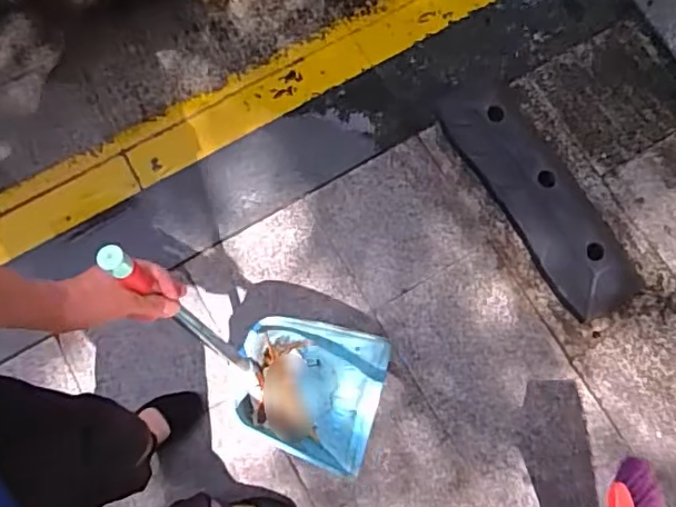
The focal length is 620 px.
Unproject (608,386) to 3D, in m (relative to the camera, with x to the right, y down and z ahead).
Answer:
(0.544, 0.267, 1.229)

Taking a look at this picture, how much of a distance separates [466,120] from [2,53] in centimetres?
109.4

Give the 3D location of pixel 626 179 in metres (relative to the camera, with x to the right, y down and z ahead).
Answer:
(0.635, -0.163, 1.343)

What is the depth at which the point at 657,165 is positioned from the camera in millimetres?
1348

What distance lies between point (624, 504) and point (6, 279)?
0.912 metres

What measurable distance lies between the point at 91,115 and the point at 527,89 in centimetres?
99.6

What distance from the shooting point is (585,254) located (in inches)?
49.08

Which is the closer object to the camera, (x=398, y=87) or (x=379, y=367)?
(x=379, y=367)

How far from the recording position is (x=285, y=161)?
1395 mm

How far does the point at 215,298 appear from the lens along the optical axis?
1.314m

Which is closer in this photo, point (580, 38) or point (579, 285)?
point (579, 285)

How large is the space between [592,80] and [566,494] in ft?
2.945

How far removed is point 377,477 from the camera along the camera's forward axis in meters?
1.206

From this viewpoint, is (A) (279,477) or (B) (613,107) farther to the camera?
(B) (613,107)

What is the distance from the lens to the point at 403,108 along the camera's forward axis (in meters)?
1.415

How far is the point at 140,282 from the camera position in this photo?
637mm

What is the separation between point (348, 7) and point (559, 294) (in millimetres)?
833

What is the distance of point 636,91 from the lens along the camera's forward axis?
1395mm

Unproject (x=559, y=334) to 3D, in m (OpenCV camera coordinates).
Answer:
(0.457, 0.166, 1.262)

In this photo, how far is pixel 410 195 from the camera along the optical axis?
1.365 meters

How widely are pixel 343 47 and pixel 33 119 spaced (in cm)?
72.8
